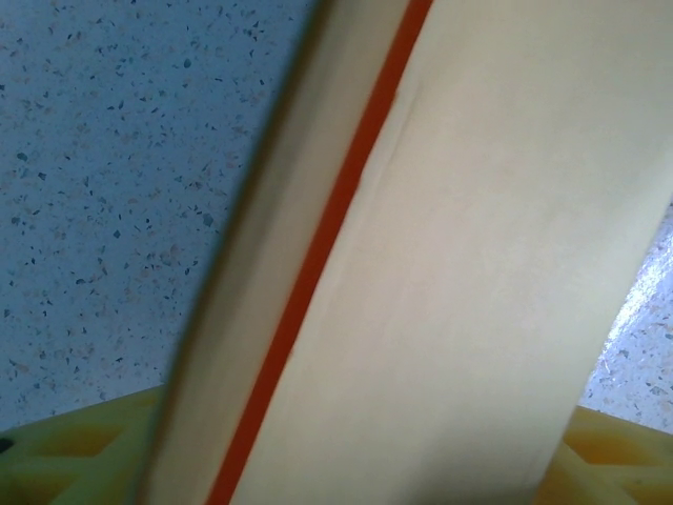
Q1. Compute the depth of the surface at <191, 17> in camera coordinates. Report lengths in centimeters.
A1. 16.1 centimeters

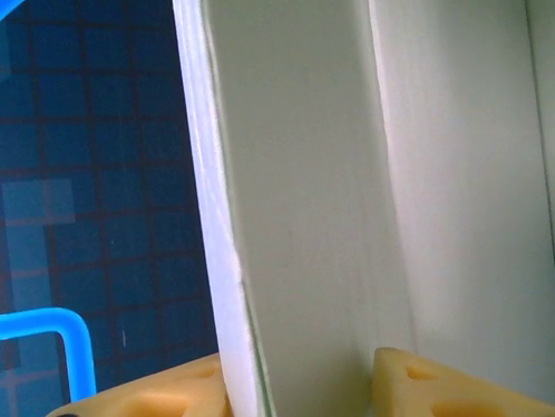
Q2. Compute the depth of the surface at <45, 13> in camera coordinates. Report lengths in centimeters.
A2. 34.3 centimeters

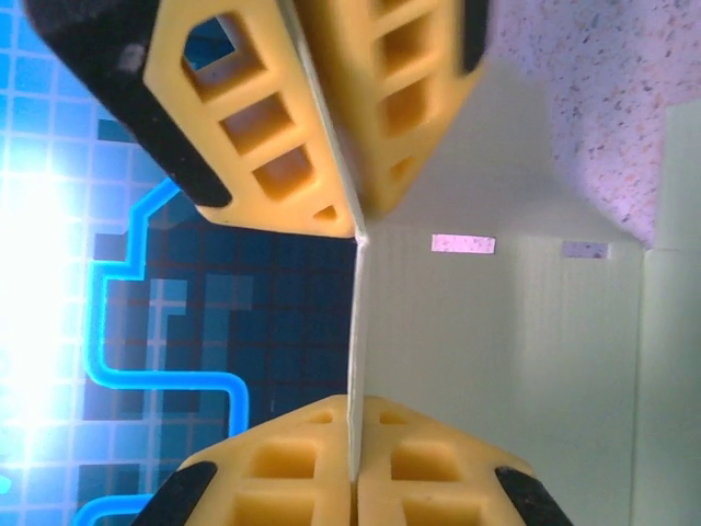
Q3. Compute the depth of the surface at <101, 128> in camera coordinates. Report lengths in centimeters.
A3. 40.4 centimeters

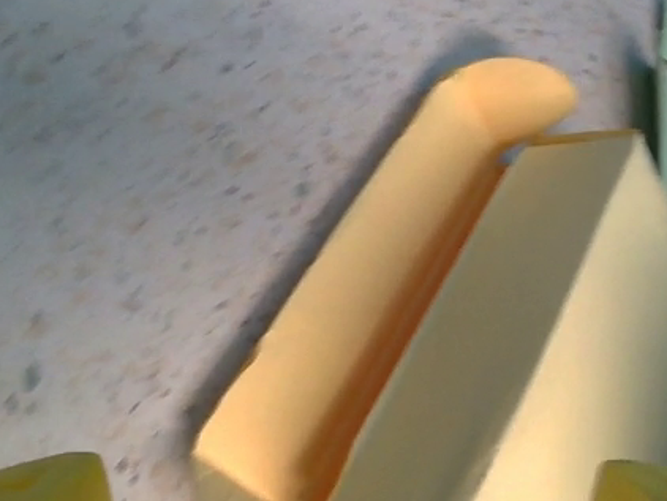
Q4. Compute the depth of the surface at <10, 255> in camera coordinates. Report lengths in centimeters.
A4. 13.3 centimeters

